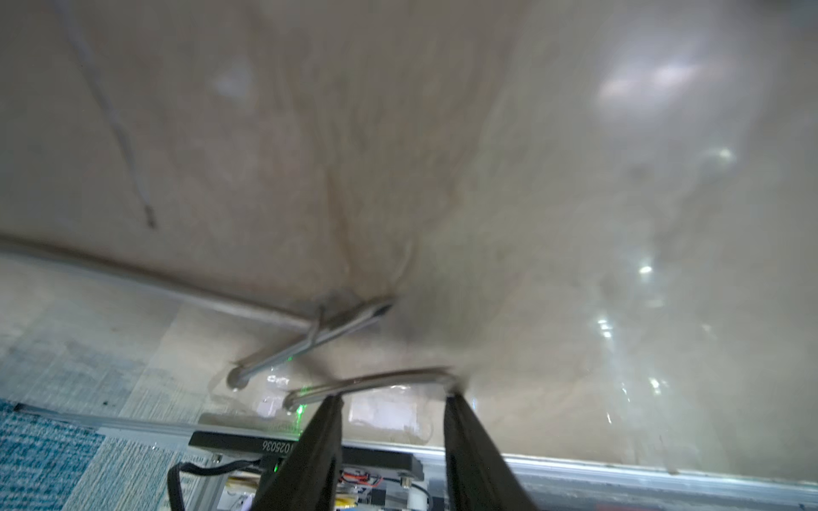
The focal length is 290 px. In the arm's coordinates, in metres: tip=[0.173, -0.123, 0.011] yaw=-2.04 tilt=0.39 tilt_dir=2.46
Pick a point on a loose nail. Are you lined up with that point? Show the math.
Loose nail: at (367, 383)
Where the gripper would land: (401, 398)
Offset right in the image ~ -0.009 m
Offset up in the image ~ 0.014 m
Image right, in the arm's axes = (cos(yaw), sin(yaw)) = (cos(-2.04), sin(-2.04)) = (-0.452, -0.892)
Image up, in the arm's axes = (-sin(yaw), cos(yaw)) = (0.892, -0.452)
Move = offset right * image right + offset up * image up = -0.009 * (-0.452, -0.892) + 0.014 * (0.892, -0.452) = (0.017, 0.002) m
Goal = tip + move = (0.173, -0.123) + (0.017, 0.002) = (0.190, -0.121) m
Length of the move = sqrt(0.017**2 + 0.002**2) = 0.017 m
Lined up (within 0.02 m)? 0.017 < 0.02, so yes
